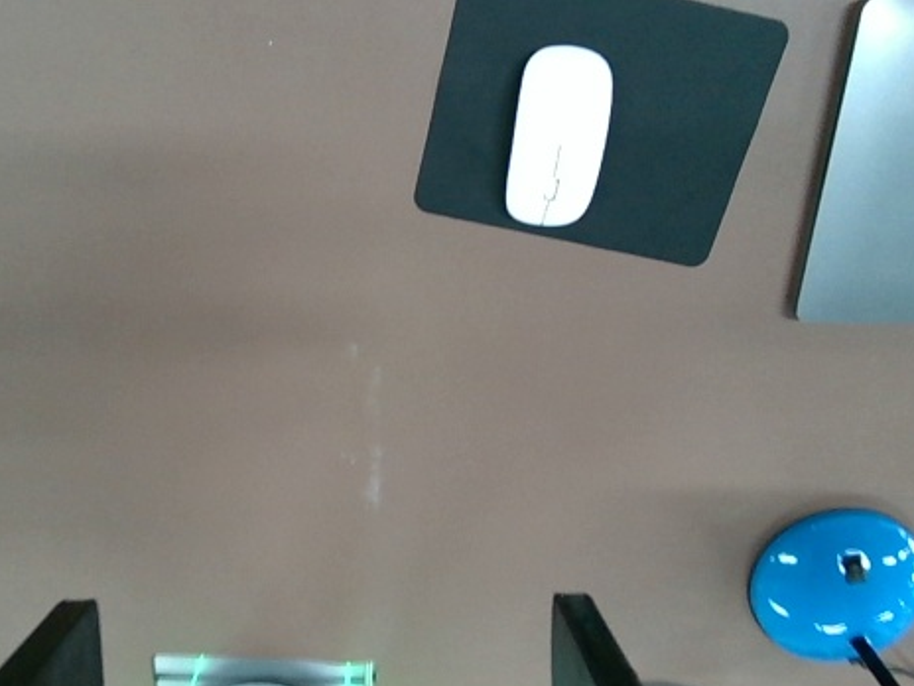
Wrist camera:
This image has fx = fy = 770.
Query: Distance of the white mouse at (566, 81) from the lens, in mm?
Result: That's 463 millimetres.
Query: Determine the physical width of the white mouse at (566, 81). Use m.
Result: The white mouse at (566, 81): about 0.058 metres.
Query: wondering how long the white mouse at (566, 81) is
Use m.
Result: Estimated 0.111 metres.
